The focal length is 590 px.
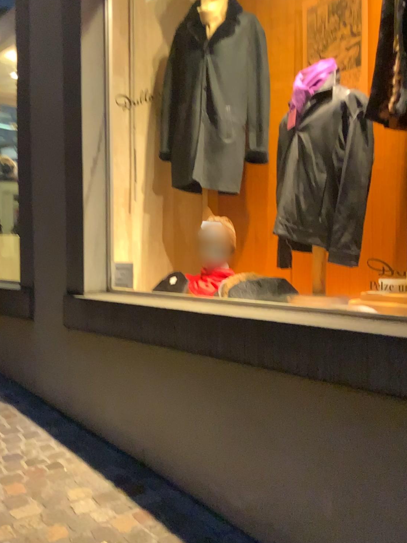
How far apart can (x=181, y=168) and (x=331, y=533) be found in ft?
6.25

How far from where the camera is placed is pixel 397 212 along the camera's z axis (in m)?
2.66

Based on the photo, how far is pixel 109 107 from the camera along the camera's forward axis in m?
3.12

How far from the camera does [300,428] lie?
200 centimetres

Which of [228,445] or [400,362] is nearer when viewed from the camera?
[400,362]

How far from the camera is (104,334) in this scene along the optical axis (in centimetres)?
286

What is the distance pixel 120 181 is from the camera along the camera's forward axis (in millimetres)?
3217

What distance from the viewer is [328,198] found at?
2.43m

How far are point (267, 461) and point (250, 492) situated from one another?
15 cm

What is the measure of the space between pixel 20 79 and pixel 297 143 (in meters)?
1.77

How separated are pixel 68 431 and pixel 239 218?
1.52 m

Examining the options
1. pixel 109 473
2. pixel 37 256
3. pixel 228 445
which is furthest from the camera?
pixel 37 256

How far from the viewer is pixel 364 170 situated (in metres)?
2.41

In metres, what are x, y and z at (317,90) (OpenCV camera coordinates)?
(0.50, -0.79, 2.58)

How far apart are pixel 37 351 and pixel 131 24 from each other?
1.96 meters

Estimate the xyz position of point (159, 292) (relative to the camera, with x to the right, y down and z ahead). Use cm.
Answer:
(-21, 10, 284)

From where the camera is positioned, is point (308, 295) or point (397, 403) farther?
point (308, 295)

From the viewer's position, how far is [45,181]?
329cm

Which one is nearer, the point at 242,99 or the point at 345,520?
the point at 345,520

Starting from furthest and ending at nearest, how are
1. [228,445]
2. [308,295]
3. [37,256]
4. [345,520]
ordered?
[37,256]
[308,295]
[228,445]
[345,520]

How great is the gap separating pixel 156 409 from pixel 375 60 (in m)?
1.78

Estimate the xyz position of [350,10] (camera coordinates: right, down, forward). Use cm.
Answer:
(70, -125, 284)

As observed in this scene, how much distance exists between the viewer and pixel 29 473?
102 inches
